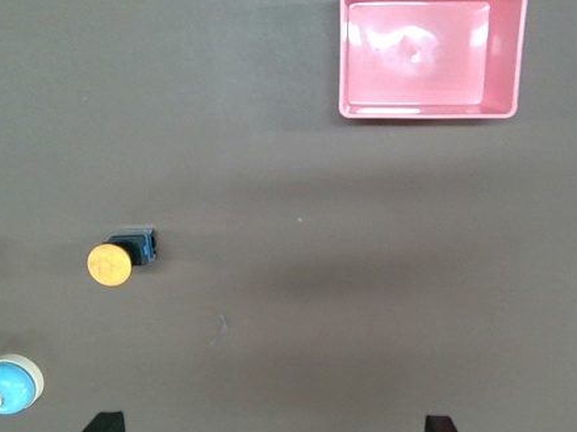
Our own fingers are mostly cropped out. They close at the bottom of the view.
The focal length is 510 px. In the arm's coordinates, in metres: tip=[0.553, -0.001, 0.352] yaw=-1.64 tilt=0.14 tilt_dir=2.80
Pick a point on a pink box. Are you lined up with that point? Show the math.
Pink box: at (431, 45)
Where the gripper would land: (311, 215)
Offset right in the image ≈ 0.111 m
Offset up in the image ≈ 0.160 m
Image right, in the arm's axes = (cos(yaw), sin(yaw)) = (cos(-1.64), sin(-1.64)) = (-0.069, -0.998)
Image up, in the arm's axes = (-sin(yaw), cos(yaw)) = (0.998, -0.069)
Move = offset right × image right + offset up × image up = 0.111 × (-0.069, -0.998) + 0.160 × (0.998, -0.069) = (0.152, -0.122) m
Goal = tip + move = (0.553, -0.001) + (0.152, -0.122) = (0.705, -0.123) m
Distance to move = √(0.152² + (-0.122)²) = 0.195 m
Lined up (within 0.02 m)? 0.195 ≥ 0.02, so no
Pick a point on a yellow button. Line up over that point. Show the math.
Yellow button: at (109, 261)
Where the gripper would land: (311, 215)
Offset right in the image ≈ -0.178 m
Offset up in the image ≈ -0.025 m
Image right, in the arm's axes = (cos(yaw), sin(yaw)) = (cos(-1.64), sin(-1.64)) = (-0.069, -0.998)
Image up, in the arm's axes = (-sin(yaw), cos(yaw)) = (0.998, -0.069)
Move = offset right × image right + offset up × image up = -0.178 × (-0.069, -0.998) + (-0.025) × (0.998, -0.069) = (-0.013, 0.179) m
Goal = tip + move = (0.553, -0.001) + (-0.013, 0.179) = (0.540, 0.178) m
Distance to move = √((-0.013)² + 0.179²) = 0.179 m
Lined up already (within 0.02 m)? 0.179 ≥ 0.02, so no
